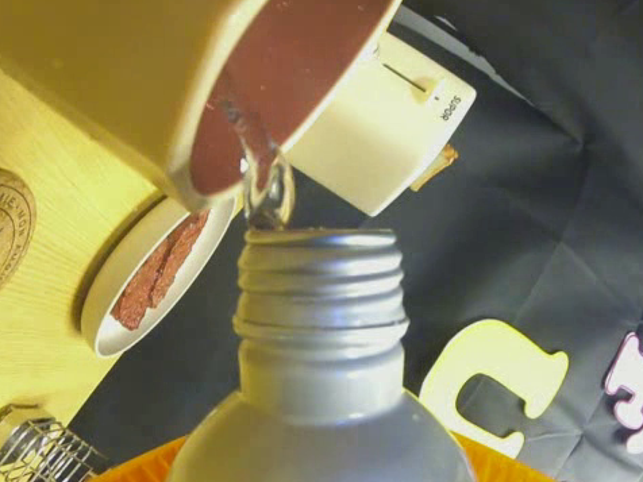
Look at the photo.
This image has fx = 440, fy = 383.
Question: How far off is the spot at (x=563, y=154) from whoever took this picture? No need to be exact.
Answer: It's roughly 911 mm from the lens.

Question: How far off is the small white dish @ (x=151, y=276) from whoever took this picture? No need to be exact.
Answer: It's roughly 330 mm from the lens.

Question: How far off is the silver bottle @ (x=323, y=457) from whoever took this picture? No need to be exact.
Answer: It's roughly 69 mm from the lens.

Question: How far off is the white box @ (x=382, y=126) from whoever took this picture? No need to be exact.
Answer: It's roughly 375 mm from the lens.

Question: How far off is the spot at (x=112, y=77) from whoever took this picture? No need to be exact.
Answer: It's roughly 55 mm from the lens.

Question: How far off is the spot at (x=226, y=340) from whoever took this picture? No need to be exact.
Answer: It's roughly 641 mm from the lens.

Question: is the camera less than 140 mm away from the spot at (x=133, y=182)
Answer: No

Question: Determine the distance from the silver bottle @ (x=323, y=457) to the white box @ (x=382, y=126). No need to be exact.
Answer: Around 349 mm.

